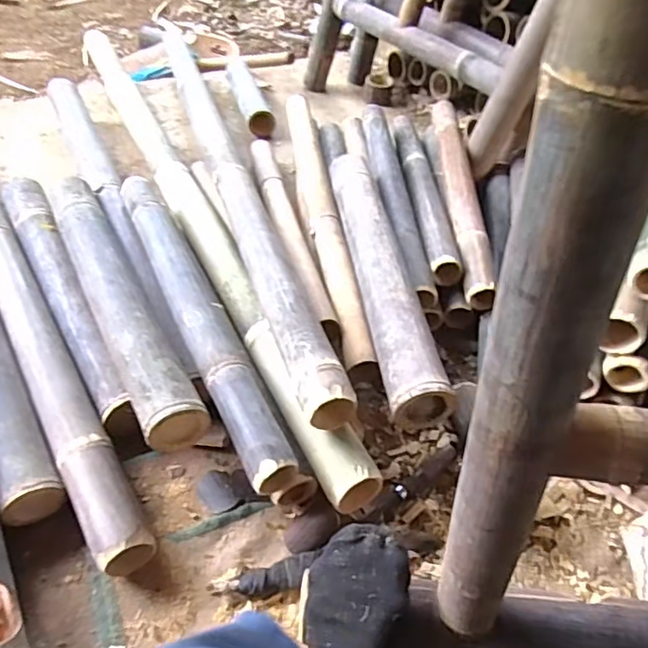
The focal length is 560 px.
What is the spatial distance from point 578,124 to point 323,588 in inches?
20.27

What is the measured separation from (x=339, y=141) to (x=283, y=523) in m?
0.90

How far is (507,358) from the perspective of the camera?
1.138ft

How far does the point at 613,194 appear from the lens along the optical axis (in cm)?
26.3

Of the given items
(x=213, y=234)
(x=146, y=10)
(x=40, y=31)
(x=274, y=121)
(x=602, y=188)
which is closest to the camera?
(x=602, y=188)

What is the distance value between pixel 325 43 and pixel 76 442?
1.25 meters

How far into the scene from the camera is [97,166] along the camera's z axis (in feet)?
3.86

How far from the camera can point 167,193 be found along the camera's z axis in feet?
3.75

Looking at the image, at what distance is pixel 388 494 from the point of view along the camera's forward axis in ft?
2.50

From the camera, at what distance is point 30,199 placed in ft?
3.44

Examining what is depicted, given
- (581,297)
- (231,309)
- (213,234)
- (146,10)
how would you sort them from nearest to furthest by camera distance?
1. (581,297)
2. (231,309)
3. (213,234)
4. (146,10)

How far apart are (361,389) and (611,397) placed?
376 millimetres

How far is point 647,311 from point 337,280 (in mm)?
461

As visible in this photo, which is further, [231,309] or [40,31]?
[40,31]

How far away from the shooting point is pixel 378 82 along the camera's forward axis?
159.6 cm

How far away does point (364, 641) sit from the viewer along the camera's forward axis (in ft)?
1.77

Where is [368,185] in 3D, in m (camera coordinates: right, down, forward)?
(0.083, -0.256, 1.041)

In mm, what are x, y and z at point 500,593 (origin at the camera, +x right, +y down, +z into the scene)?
(169, 258, 541)

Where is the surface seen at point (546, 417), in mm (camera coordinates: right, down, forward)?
(143, 60, 361)

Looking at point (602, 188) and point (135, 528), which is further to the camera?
point (135, 528)

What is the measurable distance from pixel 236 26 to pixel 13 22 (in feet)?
2.80

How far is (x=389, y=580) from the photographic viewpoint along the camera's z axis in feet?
1.88

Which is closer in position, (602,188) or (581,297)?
(602,188)
